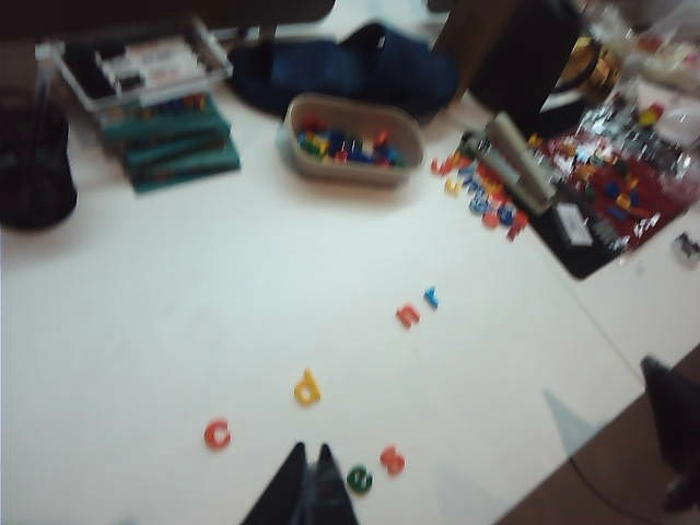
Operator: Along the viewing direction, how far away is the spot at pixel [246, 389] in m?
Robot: 0.487
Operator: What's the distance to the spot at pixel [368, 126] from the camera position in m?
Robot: 0.707
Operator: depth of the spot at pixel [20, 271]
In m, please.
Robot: 0.479
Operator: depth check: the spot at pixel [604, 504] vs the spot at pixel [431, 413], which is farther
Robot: spot at pixel [604, 504]
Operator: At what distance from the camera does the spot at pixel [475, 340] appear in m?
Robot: 0.602
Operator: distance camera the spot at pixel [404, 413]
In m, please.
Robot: 0.525
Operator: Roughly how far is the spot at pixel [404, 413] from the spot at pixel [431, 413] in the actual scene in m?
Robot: 0.032
